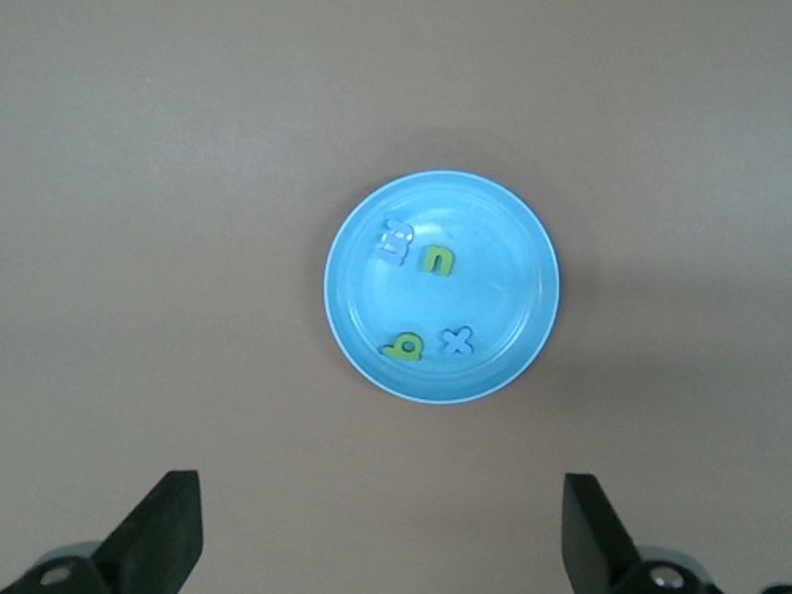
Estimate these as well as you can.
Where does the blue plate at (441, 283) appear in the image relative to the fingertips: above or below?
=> above
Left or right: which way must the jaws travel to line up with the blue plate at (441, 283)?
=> right
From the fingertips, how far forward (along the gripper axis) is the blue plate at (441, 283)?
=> roughly 38.4cm
